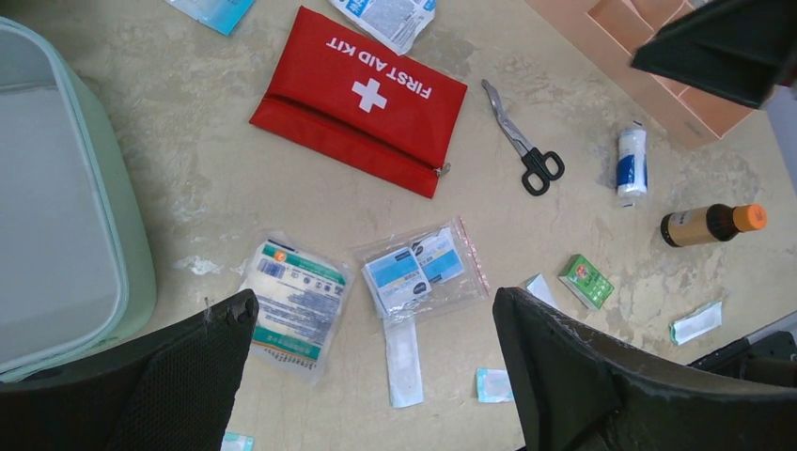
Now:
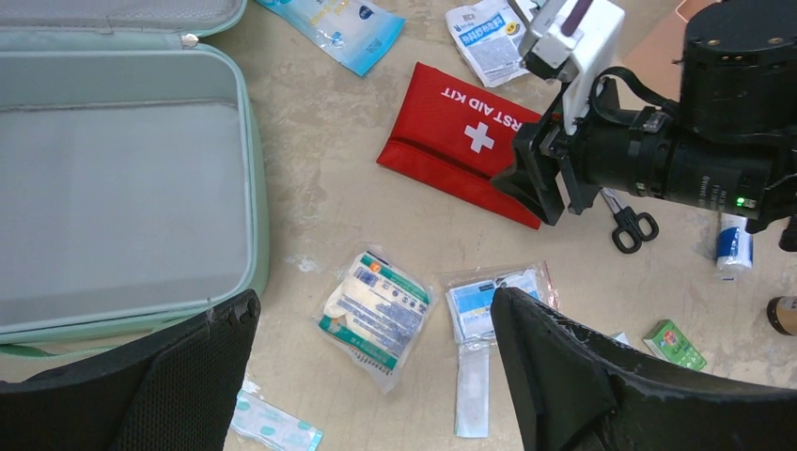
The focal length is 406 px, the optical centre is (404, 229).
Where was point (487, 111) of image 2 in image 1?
[379, 66]
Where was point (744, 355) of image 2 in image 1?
[644, 272]
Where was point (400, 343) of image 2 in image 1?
[321, 330]
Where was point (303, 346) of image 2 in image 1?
hidden
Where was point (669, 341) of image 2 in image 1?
[581, 275]
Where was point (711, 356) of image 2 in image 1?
[617, 279]
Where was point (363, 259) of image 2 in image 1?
[265, 250]
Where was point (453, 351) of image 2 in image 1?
[378, 327]
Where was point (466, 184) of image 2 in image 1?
[367, 149]
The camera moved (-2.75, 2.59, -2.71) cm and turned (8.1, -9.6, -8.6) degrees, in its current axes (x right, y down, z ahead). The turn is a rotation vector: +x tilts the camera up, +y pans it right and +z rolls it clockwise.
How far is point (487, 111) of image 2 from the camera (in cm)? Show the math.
In image 1: (379, 66)
Lens distortion: small
Without the rotation = (379, 66) rotated by (-8.1, 9.6, 8.6) degrees = (466, 132)
Shift in x = 466 - 487 = -21 px
Pixels from centre = 466 - 404 = 62 px
Depth = (focal length * move right - pixels from centre * move ahead) / shift = (406 * (-2.75) - 62 * (-2.71)) / (-21) = (-1116.5 - (-168.02)) / (-21) = -948.48 / (-21) = 45.2 cm
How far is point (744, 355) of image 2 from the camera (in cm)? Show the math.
In image 1: (644, 272)
Lens distortion: small
Without the rotation = (644, 272) rotated by (-8.1, 9.6, 8.6) degrees = (742, 388)
Shift in y = 388 - 355 = 33 px
Pixels from centre = 388 - 229 = 159 px
Depth = (focal length * move down - pixels from centre * move ahead) / shift = (406 * 2.59 - 159 * (-2.71)) / 33 = (1051.54 - (-430.89)) / 33 = 1482.43 / 33 = 44.9 cm
